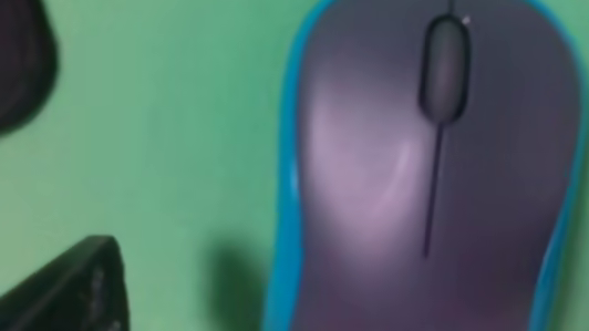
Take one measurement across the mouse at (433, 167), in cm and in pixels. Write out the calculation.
True span ≈ 5.6 cm
Endpoints: (280, 154), (578, 181)
Apparent span = sqrt((578 - 280)^2 + (181 - 154)^2) = 299 px
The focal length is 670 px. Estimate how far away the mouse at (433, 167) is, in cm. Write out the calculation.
Depth = focal length * true span / apparent span = 670 * 5.6 / 299 = 12.5 cm
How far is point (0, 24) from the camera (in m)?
0.149
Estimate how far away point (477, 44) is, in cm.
12.6
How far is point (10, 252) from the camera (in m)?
0.158
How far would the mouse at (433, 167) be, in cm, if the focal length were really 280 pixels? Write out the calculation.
Depth = focal length * true span / apparent span = 280 * 5.6 / 299 = 5.2 cm
